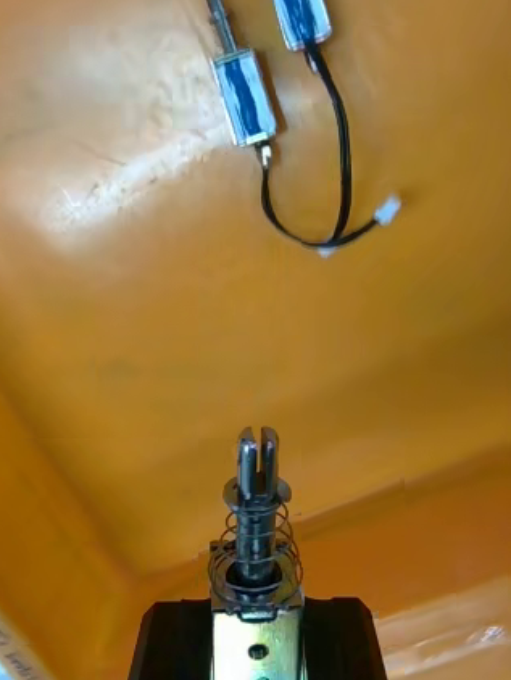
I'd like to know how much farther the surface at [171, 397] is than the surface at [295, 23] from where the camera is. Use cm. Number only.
7.1

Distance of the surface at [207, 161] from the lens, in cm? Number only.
23.4

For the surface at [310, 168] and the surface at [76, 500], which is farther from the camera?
surface at [76, 500]

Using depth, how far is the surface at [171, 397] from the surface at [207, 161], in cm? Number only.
10.0

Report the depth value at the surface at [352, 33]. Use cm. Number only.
21.2

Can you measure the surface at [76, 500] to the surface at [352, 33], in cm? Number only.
23.1

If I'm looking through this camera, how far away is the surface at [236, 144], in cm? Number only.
23.0

